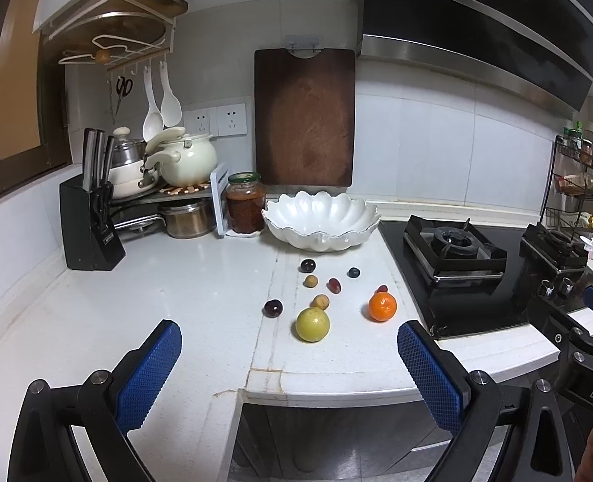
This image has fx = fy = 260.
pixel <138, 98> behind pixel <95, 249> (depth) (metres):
0.092
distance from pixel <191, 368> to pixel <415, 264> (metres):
0.462
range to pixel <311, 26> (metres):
0.534
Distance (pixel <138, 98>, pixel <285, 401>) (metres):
0.794
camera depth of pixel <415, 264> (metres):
0.514
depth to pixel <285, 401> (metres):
0.278
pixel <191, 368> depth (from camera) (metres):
0.300
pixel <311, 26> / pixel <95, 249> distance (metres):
0.783
